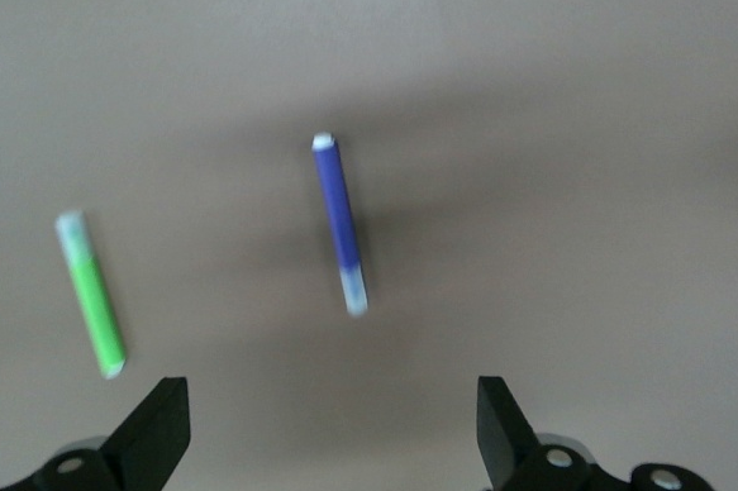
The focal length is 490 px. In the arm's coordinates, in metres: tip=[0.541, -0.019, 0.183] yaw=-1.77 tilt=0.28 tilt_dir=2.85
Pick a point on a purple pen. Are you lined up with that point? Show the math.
Purple pen: at (339, 227)
Where the gripper would land: (356, 193)
Gap right in the image ≈ -0.011 m
Gap up in the image ≈ -0.022 m
Image right, in the arm's axes = (cos(yaw), sin(yaw)) = (cos(-1.77), sin(-1.77)) = (-0.198, -0.980)
Image up, in the arm's axes = (-sin(yaw), cos(yaw)) = (0.980, -0.198)
Move = gap right × image right + gap up × image up = -0.011 × (-0.198, -0.980) + (-0.022) × (0.980, -0.198) = (-0.019, 0.015) m
Goal = tip + move = (0.541, -0.019) + (-0.019, 0.015) = (0.522, -0.004) m
Length of the move = √((-0.019)² + 0.015²) = 0.024 m
Lined up (within 0.02 m)? 0.024 ≥ 0.02, so no
